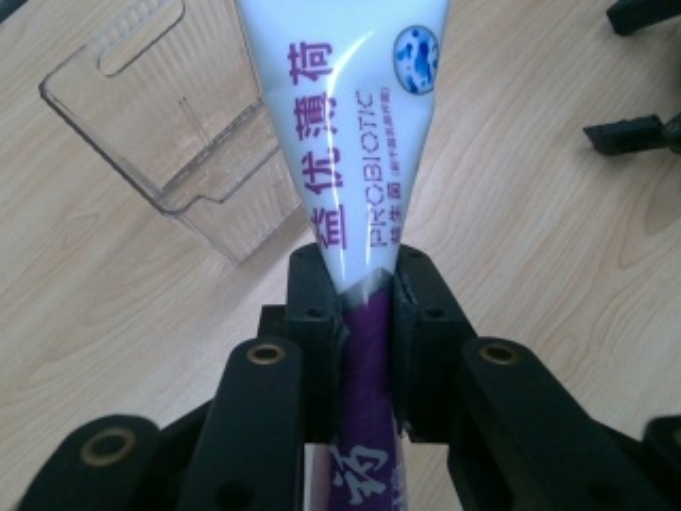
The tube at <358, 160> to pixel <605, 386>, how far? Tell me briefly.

25.4 cm or so.

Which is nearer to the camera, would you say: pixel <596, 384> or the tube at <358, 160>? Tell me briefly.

The tube at <358, 160>, it seems.

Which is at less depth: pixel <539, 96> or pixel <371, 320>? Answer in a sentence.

Pixel <371, 320> is nearer.

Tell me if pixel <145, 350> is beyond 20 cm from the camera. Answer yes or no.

yes

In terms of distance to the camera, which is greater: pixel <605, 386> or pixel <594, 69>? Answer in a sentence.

Pixel <594, 69> is more distant.

